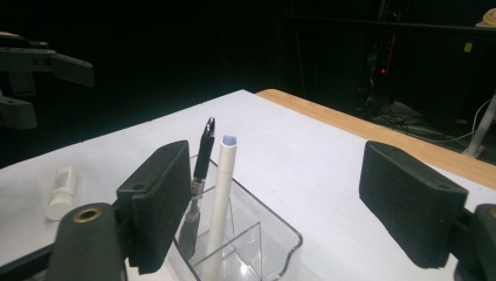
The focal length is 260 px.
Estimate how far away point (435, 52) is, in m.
1.558
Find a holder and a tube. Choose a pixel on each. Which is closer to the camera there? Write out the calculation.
Holder: pixel (263, 246), depth ≈ 19.5 cm
Tube: pixel (62, 190), depth ≈ 31.9 cm
Depths: 19.5 < 31.9
Closer: holder
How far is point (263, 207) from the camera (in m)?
0.178
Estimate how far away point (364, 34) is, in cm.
144.5
